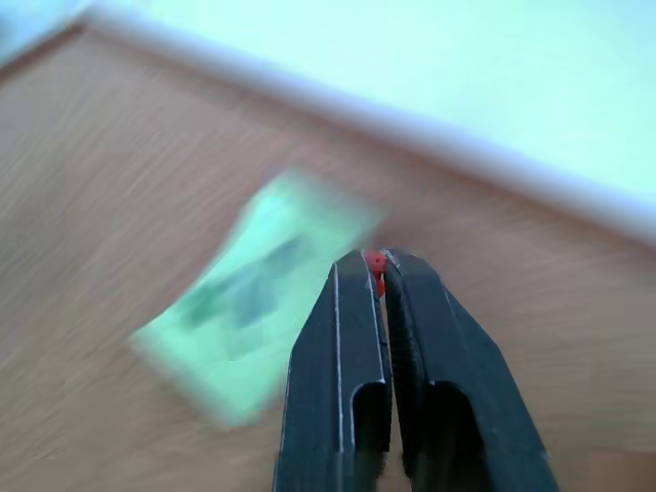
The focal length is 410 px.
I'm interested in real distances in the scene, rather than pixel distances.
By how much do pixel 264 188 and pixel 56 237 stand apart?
94mm

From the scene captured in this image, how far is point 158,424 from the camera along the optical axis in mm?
127

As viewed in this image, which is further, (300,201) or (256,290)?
(300,201)

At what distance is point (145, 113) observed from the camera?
0.22m

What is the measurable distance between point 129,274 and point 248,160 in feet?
0.24

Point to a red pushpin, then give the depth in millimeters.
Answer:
[376, 262], 90 millimeters

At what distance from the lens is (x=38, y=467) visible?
123mm

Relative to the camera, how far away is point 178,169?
19.1cm

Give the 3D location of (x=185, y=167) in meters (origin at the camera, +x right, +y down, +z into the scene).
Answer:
(-0.065, -0.037, 0.192)

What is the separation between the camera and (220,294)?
15.0 cm

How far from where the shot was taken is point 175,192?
183 mm

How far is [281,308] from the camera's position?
145mm

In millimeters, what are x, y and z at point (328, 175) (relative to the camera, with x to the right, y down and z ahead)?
(3, -31, 179)

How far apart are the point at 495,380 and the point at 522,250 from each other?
0.10 metres

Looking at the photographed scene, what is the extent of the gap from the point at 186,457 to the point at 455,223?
0.409 feet

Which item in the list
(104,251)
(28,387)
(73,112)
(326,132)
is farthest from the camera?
(73,112)

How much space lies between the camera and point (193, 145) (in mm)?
200

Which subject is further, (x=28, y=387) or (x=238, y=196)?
(x=238, y=196)
